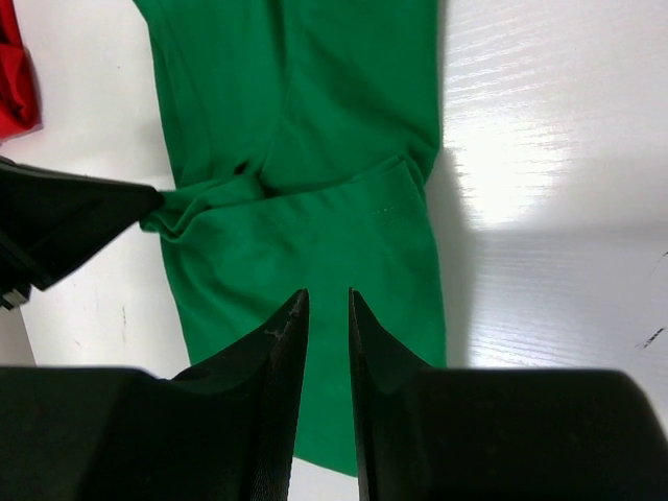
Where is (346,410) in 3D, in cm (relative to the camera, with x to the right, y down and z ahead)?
(0.2, 9.6, 24.1)

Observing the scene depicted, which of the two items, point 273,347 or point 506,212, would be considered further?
point 506,212

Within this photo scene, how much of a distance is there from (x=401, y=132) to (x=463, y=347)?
0.362 feet

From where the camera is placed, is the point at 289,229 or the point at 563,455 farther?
the point at 289,229

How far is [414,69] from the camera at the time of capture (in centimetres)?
18.4

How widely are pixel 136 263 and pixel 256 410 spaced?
0.350m

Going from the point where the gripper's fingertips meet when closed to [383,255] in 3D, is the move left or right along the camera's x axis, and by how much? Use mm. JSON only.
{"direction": "right", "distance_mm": 26}

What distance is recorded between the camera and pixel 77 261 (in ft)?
0.804

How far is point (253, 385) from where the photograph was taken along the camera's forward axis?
0.228ft

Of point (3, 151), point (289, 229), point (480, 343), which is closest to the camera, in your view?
point (480, 343)

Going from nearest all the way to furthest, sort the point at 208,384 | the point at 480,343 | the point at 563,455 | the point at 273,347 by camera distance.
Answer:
the point at 563,455, the point at 208,384, the point at 273,347, the point at 480,343

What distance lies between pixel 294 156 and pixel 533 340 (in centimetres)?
15.0

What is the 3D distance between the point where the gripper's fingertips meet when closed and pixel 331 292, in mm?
83

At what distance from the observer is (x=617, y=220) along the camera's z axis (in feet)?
0.516

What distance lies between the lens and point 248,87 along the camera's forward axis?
0.231 metres

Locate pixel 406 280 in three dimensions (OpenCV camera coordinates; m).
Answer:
(0.031, 0.016, 0.202)

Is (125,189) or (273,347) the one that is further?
(125,189)

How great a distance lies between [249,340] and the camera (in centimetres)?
9.7

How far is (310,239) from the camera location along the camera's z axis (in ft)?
0.743

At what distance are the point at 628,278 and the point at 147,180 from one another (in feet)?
1.081

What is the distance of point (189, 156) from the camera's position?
27.9cm

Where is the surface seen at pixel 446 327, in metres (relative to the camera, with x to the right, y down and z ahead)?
(0.052, 0.041, 0.209)

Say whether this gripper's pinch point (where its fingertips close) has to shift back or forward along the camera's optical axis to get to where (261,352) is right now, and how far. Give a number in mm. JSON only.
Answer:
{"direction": "back", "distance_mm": 59}

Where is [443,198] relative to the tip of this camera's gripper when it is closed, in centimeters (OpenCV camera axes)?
(5.3, -4.2, 4.6)

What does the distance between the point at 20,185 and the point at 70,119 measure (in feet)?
0.676

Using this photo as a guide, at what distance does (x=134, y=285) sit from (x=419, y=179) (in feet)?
1.022

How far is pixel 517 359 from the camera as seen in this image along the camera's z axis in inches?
7.54
